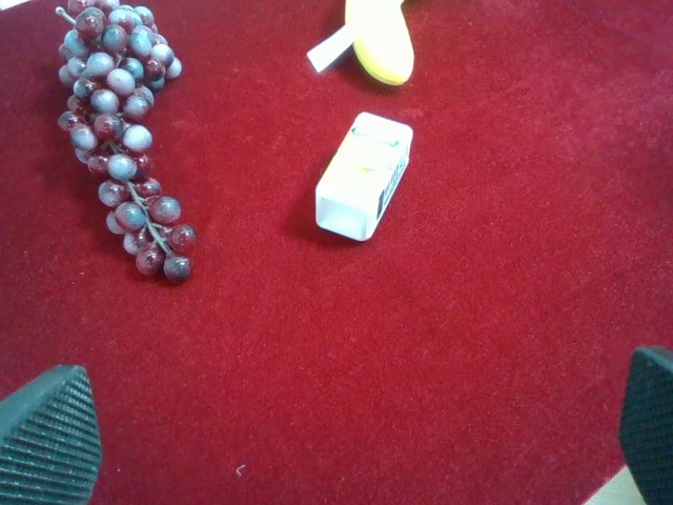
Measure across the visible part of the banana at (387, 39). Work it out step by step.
Physical size ≈ 4.6 cm
Opposite edges: (353, 46), (409, 35)
Size in pixels = sqrt((409 - 353)^2 + (46 - 35)^2) = 57 px
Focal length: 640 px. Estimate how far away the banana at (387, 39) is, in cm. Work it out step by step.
Depth = focal length * physical size / size in pixels = 640 * 4.6 / 57 = 51.6 cm
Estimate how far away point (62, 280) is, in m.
0.420
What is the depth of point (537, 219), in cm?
45.3
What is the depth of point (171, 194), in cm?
46.2
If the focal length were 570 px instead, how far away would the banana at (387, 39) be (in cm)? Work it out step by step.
Depth = focal length * physical size / size in pixels = 570 * 4.6 / 57 = 46.0 cm
